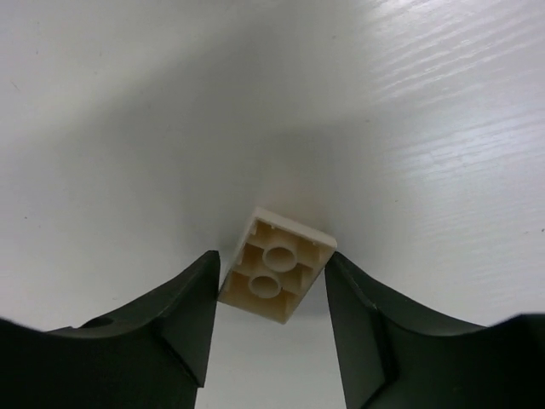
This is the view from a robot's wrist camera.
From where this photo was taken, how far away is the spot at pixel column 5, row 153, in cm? 13.7 cm.
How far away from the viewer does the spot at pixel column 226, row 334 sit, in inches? 7.2 in.
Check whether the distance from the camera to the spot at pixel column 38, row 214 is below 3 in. No.
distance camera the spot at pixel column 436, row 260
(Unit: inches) 5.7 in.
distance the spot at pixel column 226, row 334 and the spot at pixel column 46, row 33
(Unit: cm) 15.5 cm.
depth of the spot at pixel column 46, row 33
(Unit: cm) 11.1 cm.
